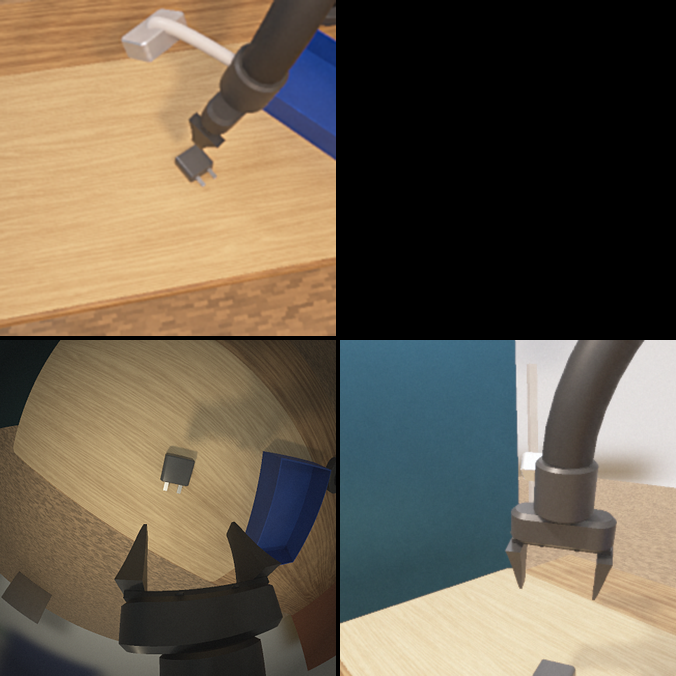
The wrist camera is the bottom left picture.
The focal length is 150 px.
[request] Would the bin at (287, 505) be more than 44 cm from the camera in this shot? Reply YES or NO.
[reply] NO
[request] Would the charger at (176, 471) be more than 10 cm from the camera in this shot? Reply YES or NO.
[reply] YES
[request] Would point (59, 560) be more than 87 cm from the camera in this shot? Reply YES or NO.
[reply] YES
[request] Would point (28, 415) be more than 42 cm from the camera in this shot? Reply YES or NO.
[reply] NO
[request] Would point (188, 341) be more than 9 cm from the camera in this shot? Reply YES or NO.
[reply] YES
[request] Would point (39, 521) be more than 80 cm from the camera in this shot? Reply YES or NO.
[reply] YES
